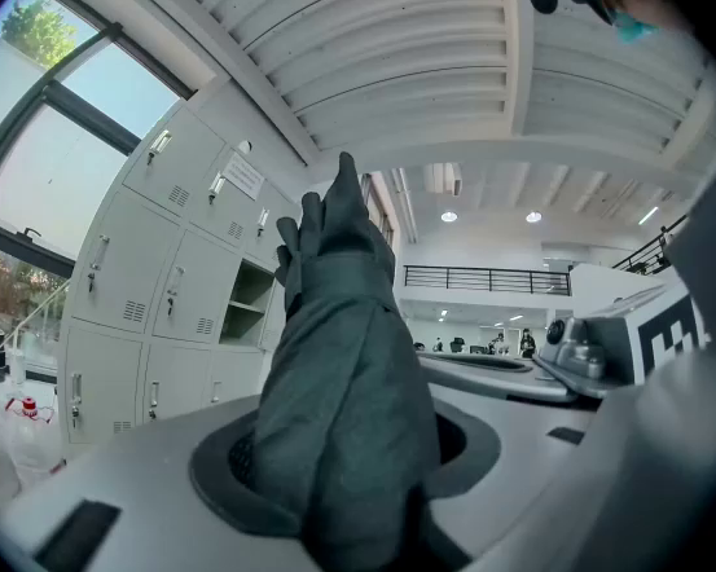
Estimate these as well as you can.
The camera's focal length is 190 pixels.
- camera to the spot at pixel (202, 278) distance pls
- About 64 cm.
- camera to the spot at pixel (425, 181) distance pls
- About 497 cm.
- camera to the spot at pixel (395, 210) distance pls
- About 581 cm.
